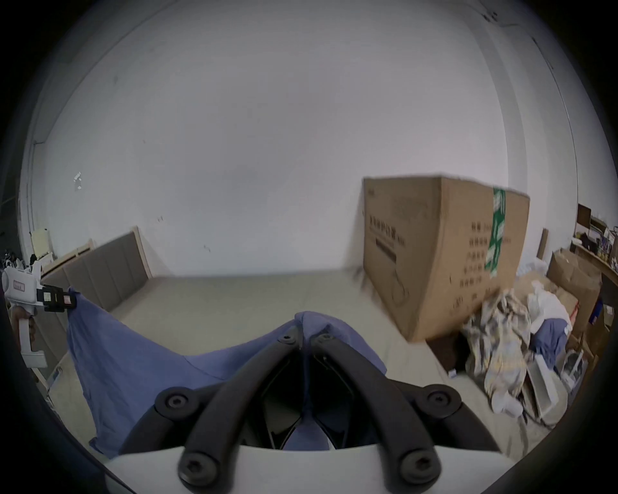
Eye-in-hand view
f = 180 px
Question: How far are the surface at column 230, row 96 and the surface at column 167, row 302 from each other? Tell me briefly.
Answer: Somewhere around 114.7 centimetres.

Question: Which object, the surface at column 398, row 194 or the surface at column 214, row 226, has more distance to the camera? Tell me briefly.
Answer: Probably the surface at column 214, row 226.

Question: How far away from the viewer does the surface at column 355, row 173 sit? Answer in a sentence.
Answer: The depth is 88.2 centimetres.

